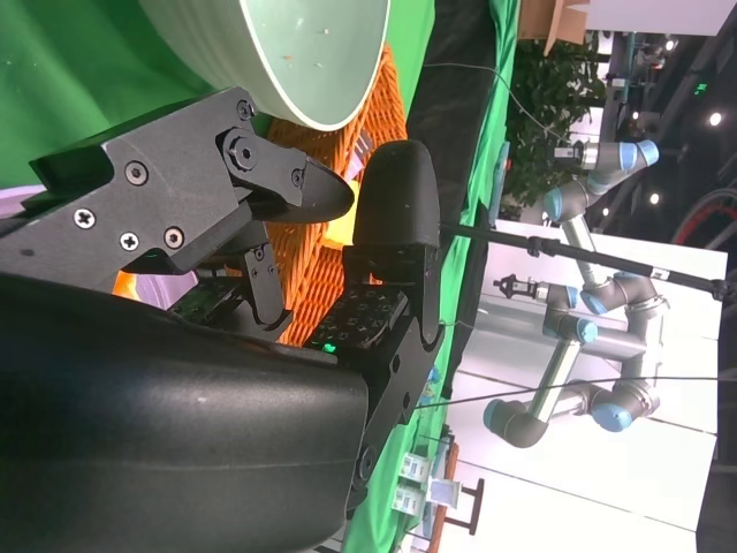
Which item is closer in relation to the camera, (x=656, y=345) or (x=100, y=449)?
(x=100, y=449)

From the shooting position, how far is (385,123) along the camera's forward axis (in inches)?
17.10

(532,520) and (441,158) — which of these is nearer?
(441,158)

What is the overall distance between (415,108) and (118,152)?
1.063 m

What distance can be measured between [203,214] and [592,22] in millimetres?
2968

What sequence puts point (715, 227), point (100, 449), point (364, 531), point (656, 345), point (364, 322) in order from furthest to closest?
1. point (715, 227)
2. point (656, 345)
3. point (364, 531)
4. point (364, 322)
5. point (100, 449)

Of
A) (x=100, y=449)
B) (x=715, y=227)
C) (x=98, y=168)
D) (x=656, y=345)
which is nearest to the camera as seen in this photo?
(x=100, y=449)

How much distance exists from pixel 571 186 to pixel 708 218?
3.900m

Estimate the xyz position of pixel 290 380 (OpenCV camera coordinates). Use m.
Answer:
(-0.016, 0.020, 0.087)

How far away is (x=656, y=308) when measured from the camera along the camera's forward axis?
1580 millimetres

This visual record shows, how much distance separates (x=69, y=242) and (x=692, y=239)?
18.610 feet

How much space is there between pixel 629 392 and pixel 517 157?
2977mm

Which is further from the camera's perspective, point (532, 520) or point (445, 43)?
point (532, 520)

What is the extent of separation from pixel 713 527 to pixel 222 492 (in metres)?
4.687

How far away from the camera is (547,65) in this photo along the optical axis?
4085 mm

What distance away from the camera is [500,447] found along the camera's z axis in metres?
1.839

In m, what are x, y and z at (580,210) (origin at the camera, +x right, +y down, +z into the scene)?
(0.730, -0.231, 1.577)

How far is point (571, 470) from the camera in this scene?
176.4 centimetres

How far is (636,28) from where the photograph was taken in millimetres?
2411

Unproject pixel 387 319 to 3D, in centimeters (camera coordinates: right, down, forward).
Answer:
(0.4, 1.4, 13.9)

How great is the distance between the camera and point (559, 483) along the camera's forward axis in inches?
69.53

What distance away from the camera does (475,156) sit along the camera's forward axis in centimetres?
103.4

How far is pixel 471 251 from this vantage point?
1.306 m
